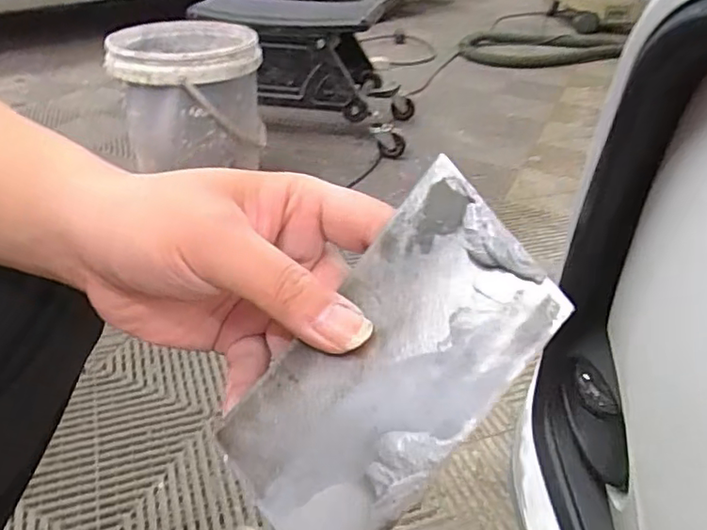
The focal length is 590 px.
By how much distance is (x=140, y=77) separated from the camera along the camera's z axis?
100.9 cm

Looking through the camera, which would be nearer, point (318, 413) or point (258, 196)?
point (318, 413)

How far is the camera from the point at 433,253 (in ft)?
0.677

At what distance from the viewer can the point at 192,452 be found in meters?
0.716

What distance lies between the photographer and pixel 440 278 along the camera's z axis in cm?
20.3

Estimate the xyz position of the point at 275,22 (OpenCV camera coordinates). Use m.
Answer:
(-0.173, -0.538, 1.312)

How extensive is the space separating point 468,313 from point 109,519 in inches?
23.91

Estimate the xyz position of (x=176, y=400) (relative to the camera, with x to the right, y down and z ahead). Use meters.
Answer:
(-0.240, 0.184, 0.790)

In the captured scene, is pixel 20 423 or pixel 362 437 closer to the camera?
pixel 362 437

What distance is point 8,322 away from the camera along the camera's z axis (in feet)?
1.098

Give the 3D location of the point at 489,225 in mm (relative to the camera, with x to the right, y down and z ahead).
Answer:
(44, -13, 192)

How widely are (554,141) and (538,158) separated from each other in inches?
2.76

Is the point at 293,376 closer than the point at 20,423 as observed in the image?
Yes

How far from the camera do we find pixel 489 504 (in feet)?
2.199

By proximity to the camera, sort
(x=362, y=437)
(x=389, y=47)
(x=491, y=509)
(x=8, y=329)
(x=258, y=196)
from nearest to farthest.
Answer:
(x=362, y=437) < (x=258, y=196) < (x=8, y=329) < (x=491, y=509) < (x=389, y=47)

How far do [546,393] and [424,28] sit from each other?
7.480ft

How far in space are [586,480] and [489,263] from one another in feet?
0.879

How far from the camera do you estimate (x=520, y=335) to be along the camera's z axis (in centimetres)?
18.0

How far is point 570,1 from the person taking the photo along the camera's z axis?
7.267ft

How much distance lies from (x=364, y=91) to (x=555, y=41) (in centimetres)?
88.9

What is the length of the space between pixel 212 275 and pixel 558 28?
2.203 meters

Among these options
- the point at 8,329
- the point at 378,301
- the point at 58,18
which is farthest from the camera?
the point at 58,18

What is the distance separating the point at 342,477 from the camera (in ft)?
0.614
